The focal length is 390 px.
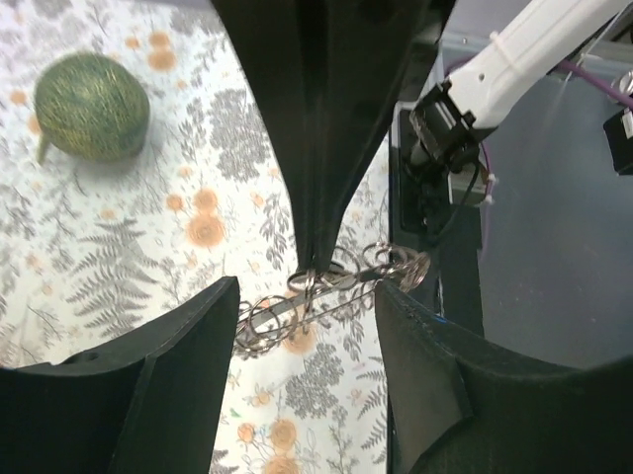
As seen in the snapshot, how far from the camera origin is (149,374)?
69 mm

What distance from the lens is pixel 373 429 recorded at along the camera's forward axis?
42.9 centimetres

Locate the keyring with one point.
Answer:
[272, 318]

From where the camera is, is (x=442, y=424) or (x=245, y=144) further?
(x=245, y=144)

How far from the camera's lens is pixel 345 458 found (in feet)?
1.361

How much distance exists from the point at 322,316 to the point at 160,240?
21.8cm

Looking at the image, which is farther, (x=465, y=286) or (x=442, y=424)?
(x=465, y=286)

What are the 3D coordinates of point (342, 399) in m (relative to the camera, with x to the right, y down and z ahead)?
(0.038, 0.179, 0.436)

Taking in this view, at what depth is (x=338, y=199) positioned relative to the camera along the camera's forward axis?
0.143 m

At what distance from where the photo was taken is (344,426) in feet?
1.398

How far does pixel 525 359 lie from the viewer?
0.242ft

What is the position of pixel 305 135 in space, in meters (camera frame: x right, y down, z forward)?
(-0.001, -0.034, 0.126)

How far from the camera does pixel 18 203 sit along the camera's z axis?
46.6 cm

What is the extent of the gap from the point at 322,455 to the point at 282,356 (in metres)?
0.112

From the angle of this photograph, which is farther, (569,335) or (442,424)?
(569,335)

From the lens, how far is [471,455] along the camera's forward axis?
66 mm

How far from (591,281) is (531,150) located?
8.45 inches

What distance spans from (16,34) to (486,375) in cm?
73.9
